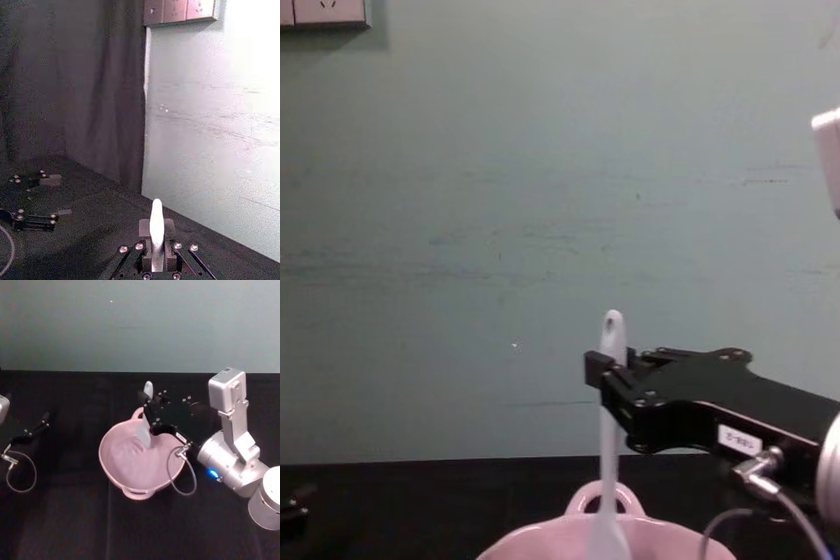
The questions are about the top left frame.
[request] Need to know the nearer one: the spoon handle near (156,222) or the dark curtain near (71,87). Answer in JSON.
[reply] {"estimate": "spoon handle"}
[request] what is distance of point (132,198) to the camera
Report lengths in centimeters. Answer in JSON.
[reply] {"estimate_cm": 57.7}
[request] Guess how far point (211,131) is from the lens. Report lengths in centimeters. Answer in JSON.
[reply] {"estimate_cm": 76.8}
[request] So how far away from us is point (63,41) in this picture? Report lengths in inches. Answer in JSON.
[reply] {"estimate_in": 29.6}
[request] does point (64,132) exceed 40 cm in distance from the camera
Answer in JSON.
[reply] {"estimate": true}
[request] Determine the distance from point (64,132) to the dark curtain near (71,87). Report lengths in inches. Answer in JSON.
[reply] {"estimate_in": 6.7}
